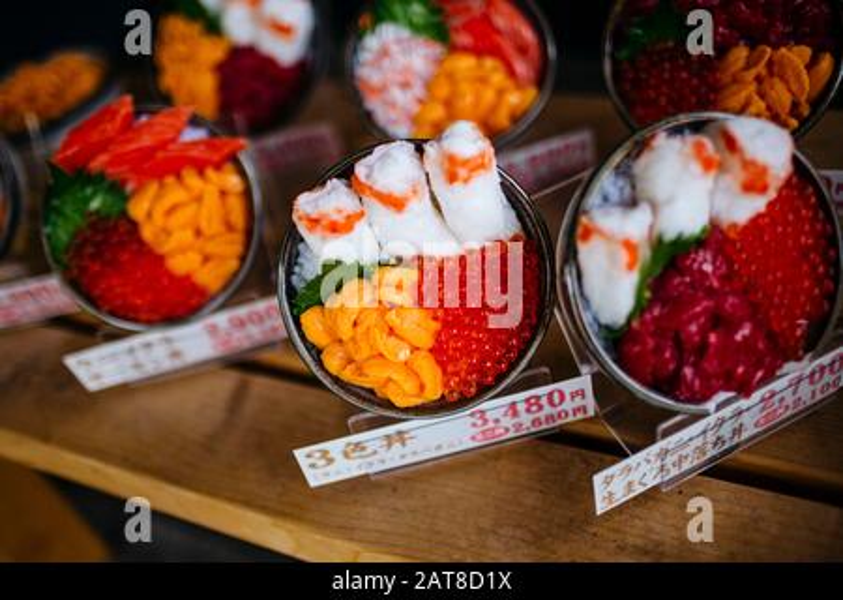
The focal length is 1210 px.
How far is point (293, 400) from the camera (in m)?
0.715
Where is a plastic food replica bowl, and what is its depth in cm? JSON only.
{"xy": [439, 405], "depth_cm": 59.9}
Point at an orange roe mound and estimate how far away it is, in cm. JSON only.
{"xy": [787, 265], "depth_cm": 58.1}
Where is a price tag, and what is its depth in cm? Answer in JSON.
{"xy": [446, 432], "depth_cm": 62.7}
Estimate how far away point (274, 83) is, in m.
0.809
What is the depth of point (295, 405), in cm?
71.2
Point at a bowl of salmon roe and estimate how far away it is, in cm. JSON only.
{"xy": [456, 325], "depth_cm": 58.2}
